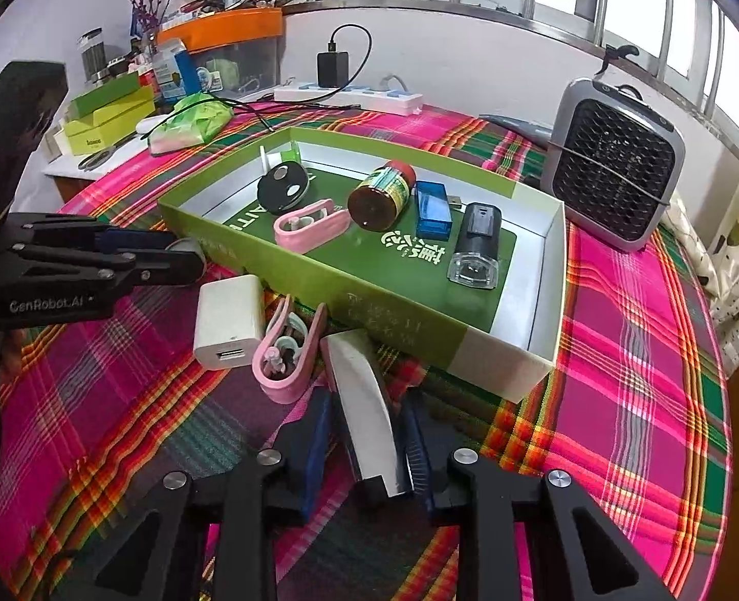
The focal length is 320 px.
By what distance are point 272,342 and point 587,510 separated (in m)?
0.124

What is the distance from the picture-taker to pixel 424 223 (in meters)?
0.189

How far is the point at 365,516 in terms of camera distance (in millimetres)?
95

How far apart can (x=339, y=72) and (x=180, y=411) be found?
51.9 centimetres

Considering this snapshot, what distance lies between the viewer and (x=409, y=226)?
0.204m

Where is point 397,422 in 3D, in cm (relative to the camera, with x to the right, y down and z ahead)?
(1.1, 4.6, 11.1)

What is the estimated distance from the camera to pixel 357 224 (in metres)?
0.202

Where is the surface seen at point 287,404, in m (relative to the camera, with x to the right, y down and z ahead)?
(-0.034, 0.043, 0.123)

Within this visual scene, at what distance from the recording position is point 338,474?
0.106m

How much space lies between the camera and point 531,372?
107mm

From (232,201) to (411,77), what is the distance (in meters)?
0.524

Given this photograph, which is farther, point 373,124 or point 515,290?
point 373,124

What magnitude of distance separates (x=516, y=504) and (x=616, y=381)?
0.124 m

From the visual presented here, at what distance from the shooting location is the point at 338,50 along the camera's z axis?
53.0 cm

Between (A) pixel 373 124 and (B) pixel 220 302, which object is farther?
(A) pixel 373 124

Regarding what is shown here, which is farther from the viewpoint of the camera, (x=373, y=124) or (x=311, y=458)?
(x=373, y=124)

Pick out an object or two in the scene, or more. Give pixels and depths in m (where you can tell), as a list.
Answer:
- grey fan heater [616,169]
- white charger [230,320]: 0.127 m
- green box [314,277]: 0.134 m

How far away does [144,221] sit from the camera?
8.47 inches
